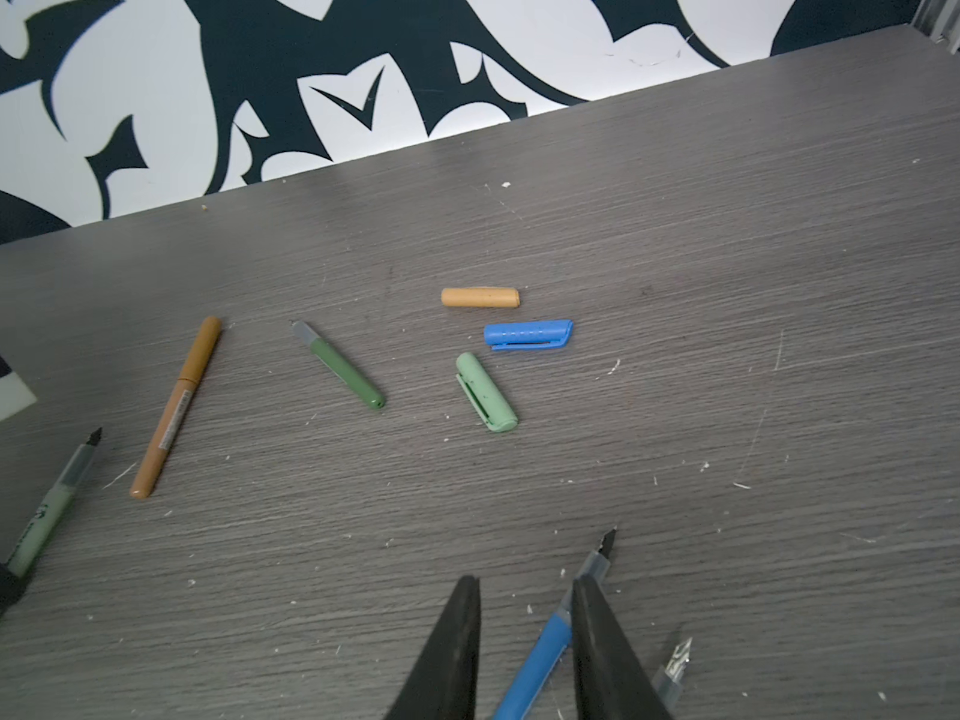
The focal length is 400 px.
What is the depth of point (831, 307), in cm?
24.2
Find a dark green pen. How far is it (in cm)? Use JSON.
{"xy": [339, 366], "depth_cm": 28.1}
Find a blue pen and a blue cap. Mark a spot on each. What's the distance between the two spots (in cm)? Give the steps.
Blue pen: at (527, 683), depth ≈ 16.5 cm
Blue cap: at (548, 333), depth ≈ 26.0 cm
Offset in the image plane ≈ 14.1 cm
Depth offset = 26.0 − 16.5 = 9.5 cm
Total distance = √(offset in the image plane² + depth offset²) = √(14.1² + 9.5²) = 17.0 cm
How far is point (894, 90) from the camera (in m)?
0.342
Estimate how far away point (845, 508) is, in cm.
18.5
